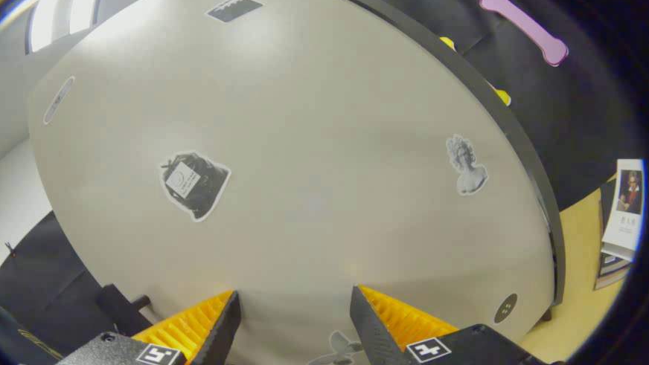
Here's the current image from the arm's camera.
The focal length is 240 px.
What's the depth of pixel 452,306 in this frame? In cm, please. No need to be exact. About 15 cm
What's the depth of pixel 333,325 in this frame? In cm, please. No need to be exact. About 15 cm
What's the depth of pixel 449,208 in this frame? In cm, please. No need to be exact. About 15 cm
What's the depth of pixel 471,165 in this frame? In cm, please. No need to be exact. About 15 cm
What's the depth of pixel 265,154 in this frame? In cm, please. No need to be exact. About 16 cm
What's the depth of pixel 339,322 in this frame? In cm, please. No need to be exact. About 15 cm
